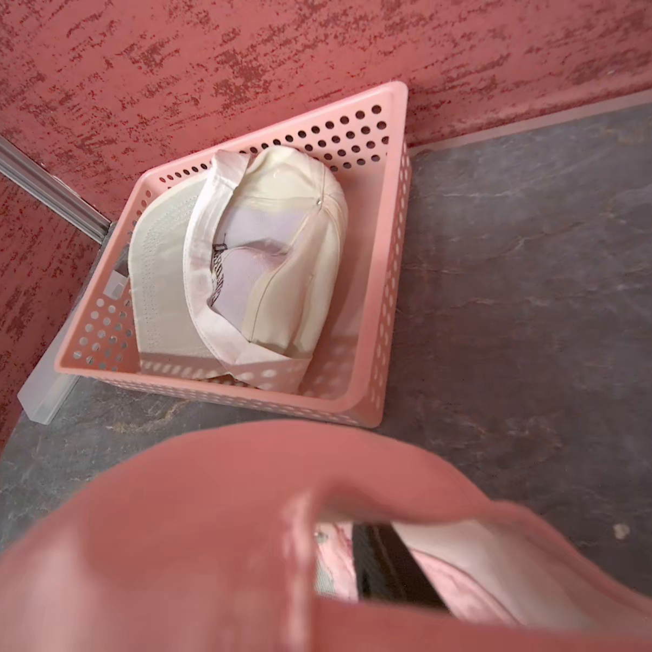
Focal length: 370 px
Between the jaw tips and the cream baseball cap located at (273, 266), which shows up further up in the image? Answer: the cream baseball cap located at (273, 266)
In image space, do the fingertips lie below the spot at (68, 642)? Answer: no
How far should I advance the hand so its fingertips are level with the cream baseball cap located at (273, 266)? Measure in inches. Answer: 8.0 inches
